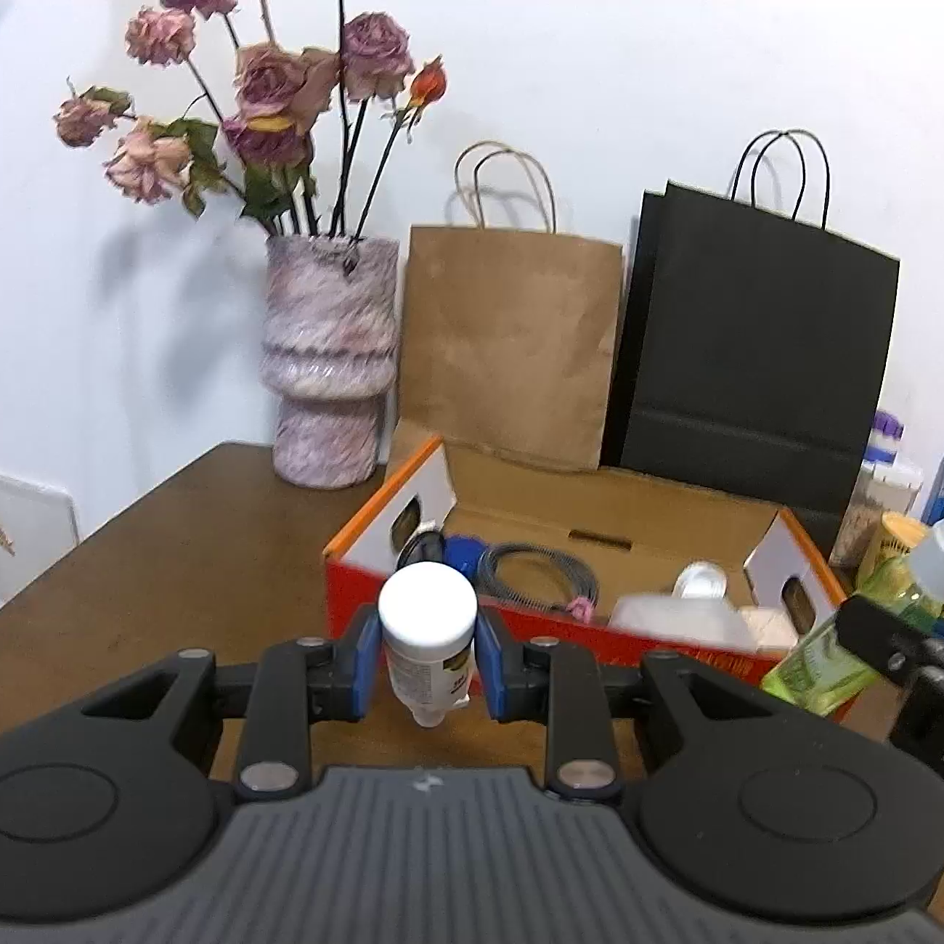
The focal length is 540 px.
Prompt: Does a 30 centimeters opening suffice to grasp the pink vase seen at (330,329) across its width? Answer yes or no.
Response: yes

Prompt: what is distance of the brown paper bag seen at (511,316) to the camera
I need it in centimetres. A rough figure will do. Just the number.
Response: 49

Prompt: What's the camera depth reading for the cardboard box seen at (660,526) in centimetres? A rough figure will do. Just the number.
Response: 46

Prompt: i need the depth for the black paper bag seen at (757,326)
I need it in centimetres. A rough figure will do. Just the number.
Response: 40

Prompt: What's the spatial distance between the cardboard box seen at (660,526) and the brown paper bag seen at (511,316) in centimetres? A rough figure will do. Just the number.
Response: 24

